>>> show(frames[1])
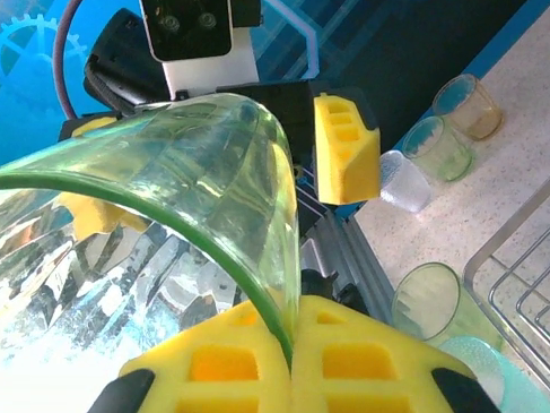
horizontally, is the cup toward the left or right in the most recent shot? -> Right
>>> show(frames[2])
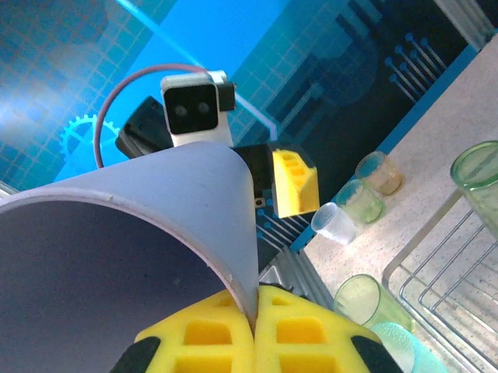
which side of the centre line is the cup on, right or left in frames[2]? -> Right
